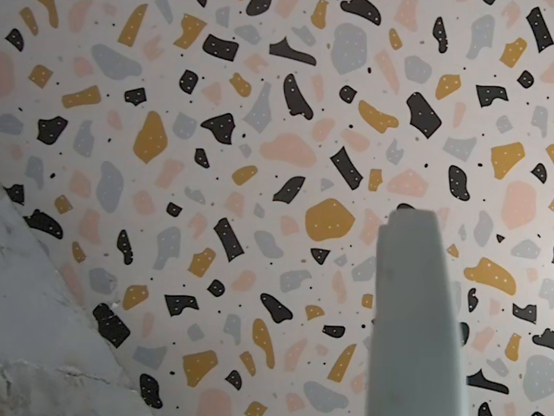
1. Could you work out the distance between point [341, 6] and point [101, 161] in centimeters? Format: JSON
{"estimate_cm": 37.1}
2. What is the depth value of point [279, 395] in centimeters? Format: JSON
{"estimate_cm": 72.4}
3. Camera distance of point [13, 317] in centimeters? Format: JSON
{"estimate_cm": 60.3}
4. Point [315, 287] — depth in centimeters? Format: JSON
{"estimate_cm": 71.3}
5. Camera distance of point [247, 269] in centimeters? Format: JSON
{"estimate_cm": 73.1}
